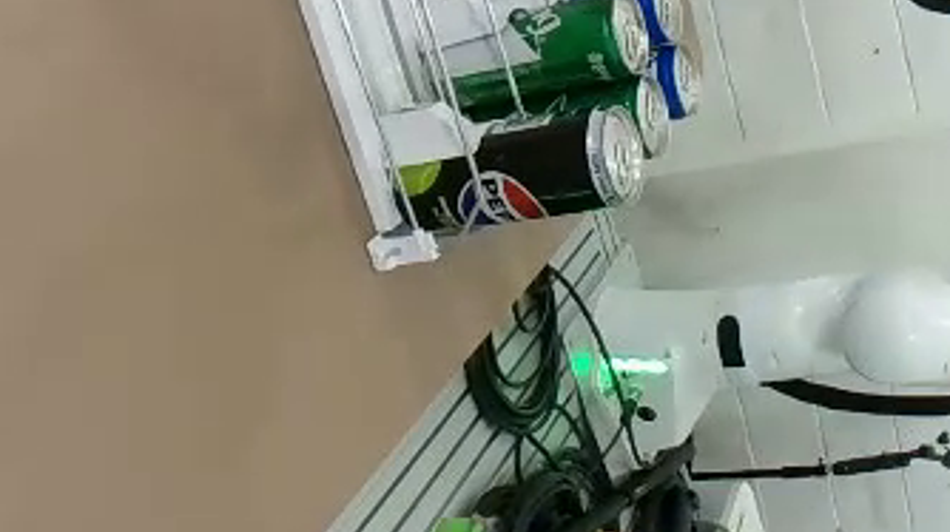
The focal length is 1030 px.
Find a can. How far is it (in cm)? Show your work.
Location: (575, 163)
Edges: (403, 191), (641, 151)
Apparent span = sqrt((641 - 403)^2 + (191 - 151)^2) = 241 px
Physical span ≈ 13.5 cm
Depth = focal length * physical span / apparent span = 1030 * 13.5 / 241 = 57.7 cm
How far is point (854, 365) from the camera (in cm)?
101.4
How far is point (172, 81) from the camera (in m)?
0.443
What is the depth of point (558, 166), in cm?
53.0
